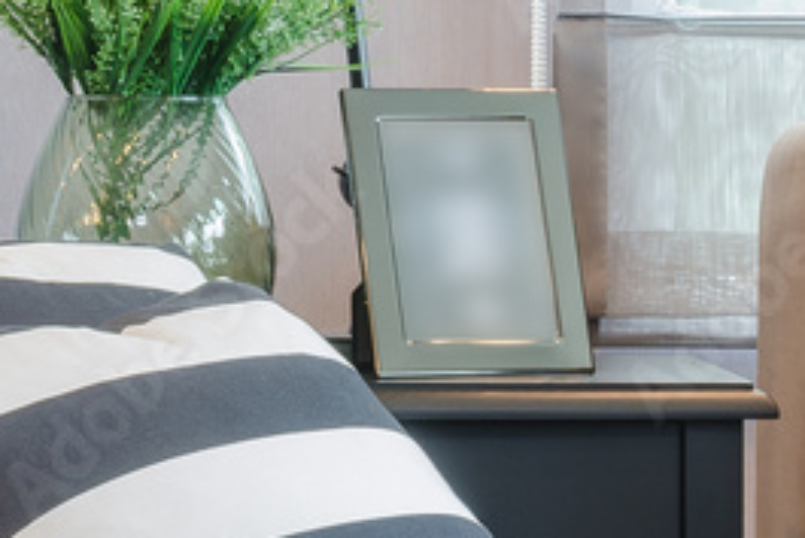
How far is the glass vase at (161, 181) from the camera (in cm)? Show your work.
Endpoints: (17, 220), (273, 220)
Real size ≈ 19.2 cm
Size in pixels = 273 − 17 = 256 px
Focal length ≈ 2590 px
Depth = focal length × real size ÷ size in pixels = 2590 × 19.2 ÷ 256 = 194.2 cm
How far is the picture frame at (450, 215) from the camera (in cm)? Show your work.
Endpoints: (465, 89), (465, 377)
Real size ≈ 22.1 cm
Size in pixels = 377 − 89 = 288 px
Depth = focal length × real size ÷ size in pixels = 2590 × 22.1 ÷ 288 = 198.7 cm
